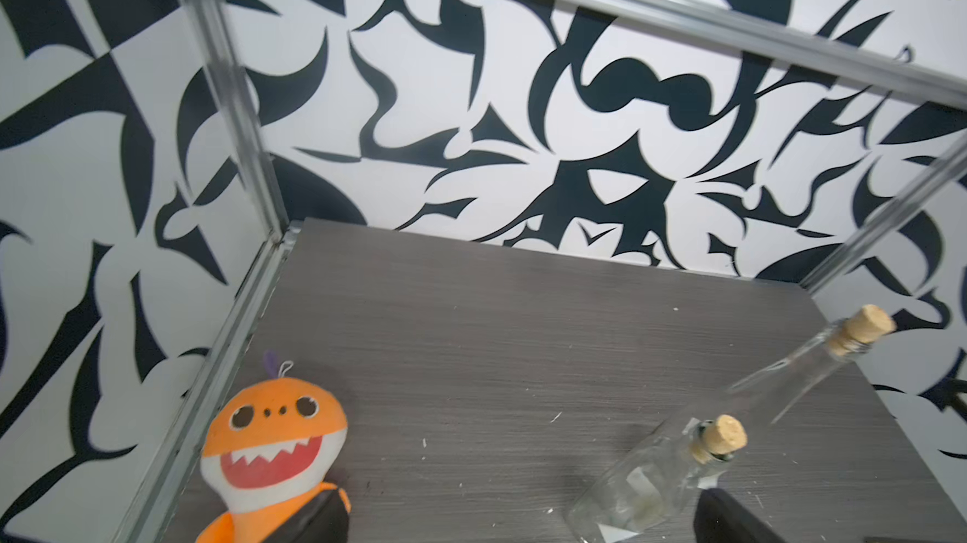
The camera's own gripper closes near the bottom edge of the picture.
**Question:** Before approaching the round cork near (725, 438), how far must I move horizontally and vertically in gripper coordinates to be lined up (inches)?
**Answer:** Right by 5.7 inches; down by 4.1 inches

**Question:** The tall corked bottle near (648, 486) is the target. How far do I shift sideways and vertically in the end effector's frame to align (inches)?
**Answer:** Right by 4.5 inches; down by 7.2 inches

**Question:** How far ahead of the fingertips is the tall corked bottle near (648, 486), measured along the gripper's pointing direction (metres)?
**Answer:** 0.150 metres

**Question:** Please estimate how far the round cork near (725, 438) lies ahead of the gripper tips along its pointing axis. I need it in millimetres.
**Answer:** 123 millimetres

